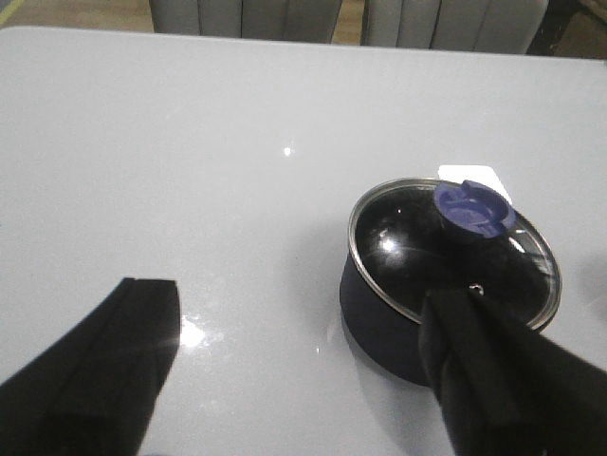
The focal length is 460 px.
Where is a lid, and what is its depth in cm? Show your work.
Location: (424, 235)
Edges: (350, 246), (553, 257)
Apparent span = sqrt((553 - 350)^2 + (257 - 246)^2) = 203 px
Physical span: about 17.1 cm
Depth = focal length * physical span / apparent span = 460 * 17.1 / 203 = 38.7 cm
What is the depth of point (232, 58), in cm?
77.1
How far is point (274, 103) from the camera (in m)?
0.69
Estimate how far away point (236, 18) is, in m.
1.28
